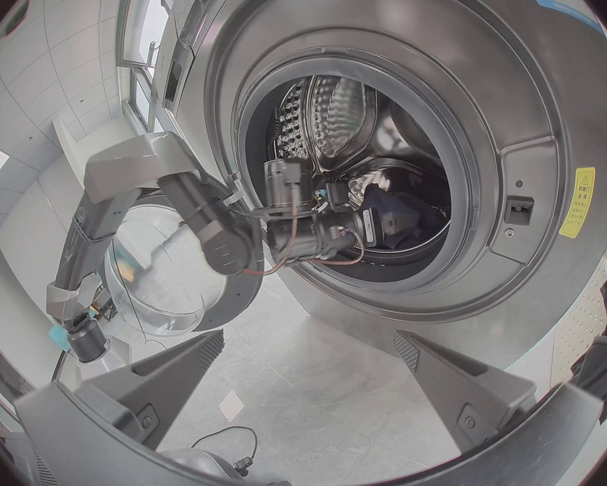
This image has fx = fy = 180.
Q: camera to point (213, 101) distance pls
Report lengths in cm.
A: 20.1 cm
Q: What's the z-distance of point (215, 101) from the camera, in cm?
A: 20.1 cm
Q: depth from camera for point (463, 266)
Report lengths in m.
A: 0.147 m
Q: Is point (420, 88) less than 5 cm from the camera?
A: no
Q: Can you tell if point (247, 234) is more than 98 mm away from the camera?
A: yes
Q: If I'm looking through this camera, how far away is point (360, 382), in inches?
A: 16.2 in
